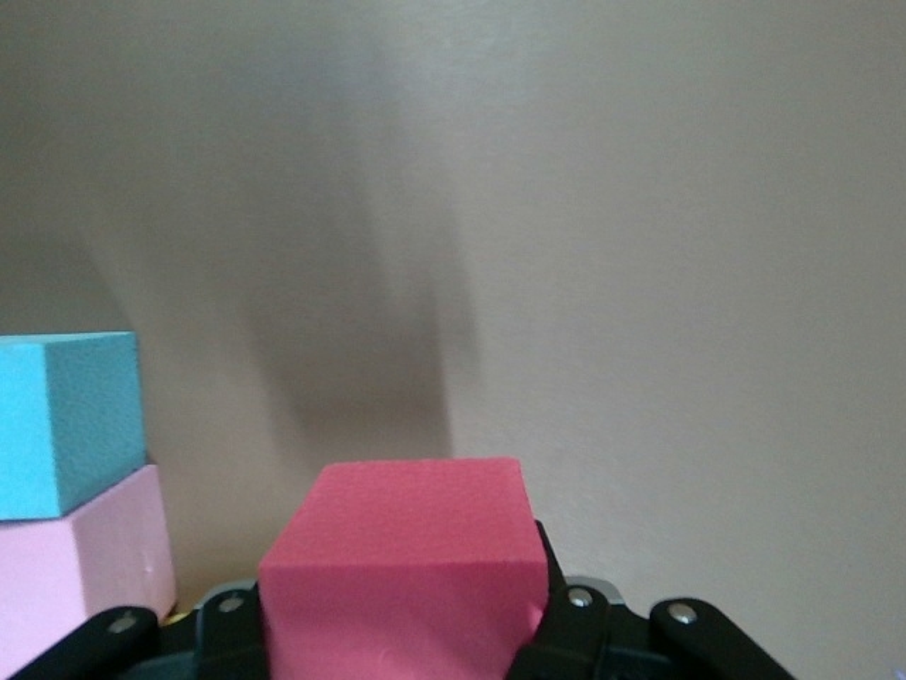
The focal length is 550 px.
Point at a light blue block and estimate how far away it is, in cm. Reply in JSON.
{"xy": [71, 390], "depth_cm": 19.1}
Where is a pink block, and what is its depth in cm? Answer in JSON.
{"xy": [404, 573], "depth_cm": 11.0}
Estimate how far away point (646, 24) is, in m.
0.238
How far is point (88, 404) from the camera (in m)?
0.200
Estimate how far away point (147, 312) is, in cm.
23.6
